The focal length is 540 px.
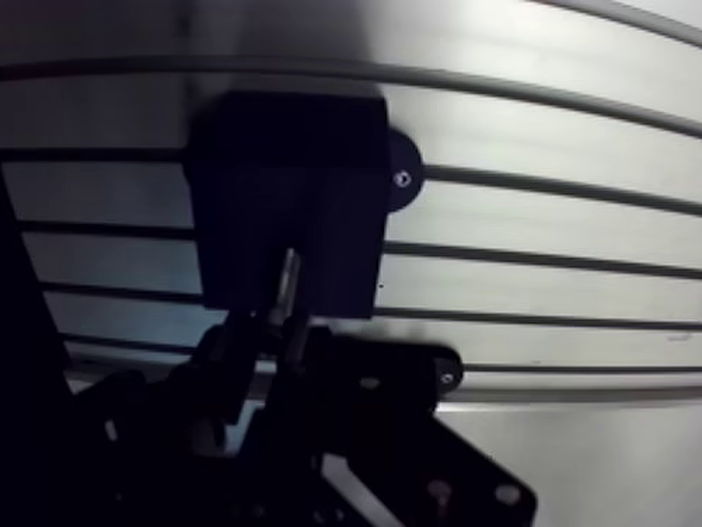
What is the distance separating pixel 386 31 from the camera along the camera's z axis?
0.722 feet

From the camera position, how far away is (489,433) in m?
0.404

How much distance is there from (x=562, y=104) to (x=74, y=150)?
256 millimetres

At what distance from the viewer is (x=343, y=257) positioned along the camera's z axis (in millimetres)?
212

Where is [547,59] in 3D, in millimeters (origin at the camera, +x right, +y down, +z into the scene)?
(90, -95, 225)

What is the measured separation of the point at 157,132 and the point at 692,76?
27.4 cm

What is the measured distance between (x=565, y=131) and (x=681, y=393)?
0.287 m

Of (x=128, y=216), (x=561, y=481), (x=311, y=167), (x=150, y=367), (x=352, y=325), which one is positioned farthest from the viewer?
(x=561, y=481)

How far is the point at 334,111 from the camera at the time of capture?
0.750 ft

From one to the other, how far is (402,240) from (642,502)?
47.5 centimetres

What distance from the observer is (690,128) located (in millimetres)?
247

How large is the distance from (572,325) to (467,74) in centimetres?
19.1

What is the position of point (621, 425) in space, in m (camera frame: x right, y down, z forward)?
(0.231, 0.138, 0.403)

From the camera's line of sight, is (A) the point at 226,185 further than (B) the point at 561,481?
No

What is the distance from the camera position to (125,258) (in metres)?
0.303

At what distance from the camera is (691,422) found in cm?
40.8

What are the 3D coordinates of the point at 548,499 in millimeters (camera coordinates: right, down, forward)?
(201, 241, 485)

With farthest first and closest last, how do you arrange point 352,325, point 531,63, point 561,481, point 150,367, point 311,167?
1. point 561,481
2. point 150,367
3. point 352,325
4. point 531,63
5. point 311,167

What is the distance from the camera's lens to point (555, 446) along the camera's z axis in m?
0.418

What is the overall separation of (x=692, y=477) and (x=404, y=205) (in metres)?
0.496

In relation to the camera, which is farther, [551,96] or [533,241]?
[533,241]

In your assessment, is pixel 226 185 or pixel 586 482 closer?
pixel 226 185

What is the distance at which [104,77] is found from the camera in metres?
0.231
